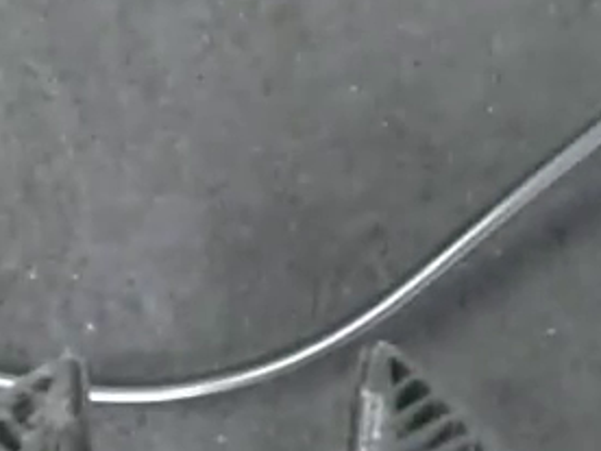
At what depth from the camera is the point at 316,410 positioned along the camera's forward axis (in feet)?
0.494

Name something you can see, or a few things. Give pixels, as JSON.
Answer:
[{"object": "black cord", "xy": [558, 166]}]

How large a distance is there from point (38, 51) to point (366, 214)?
57mm

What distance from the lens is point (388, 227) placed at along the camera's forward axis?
15.1 cm

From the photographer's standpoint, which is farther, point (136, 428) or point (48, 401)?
point (136, 428)

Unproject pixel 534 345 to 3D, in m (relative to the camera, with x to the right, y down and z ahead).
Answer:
(0.034, 0.018, 0.151)

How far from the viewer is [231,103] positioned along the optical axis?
151 millimetres

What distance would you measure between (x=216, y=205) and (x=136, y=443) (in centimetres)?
3.9

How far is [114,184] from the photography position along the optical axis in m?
0.151

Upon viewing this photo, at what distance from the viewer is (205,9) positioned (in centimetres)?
15.2

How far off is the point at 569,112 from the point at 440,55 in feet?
0.067

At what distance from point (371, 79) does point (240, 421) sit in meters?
0.055

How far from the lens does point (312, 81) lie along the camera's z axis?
0.151 meters

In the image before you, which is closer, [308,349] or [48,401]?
[48,401]

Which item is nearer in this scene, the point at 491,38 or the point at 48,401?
the point at 48,401

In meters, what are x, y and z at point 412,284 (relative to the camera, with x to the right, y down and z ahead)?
(0.016, 0.008, 0.141)

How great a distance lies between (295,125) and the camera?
0.496 feet

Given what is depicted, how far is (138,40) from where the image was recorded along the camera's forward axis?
15.1 cm
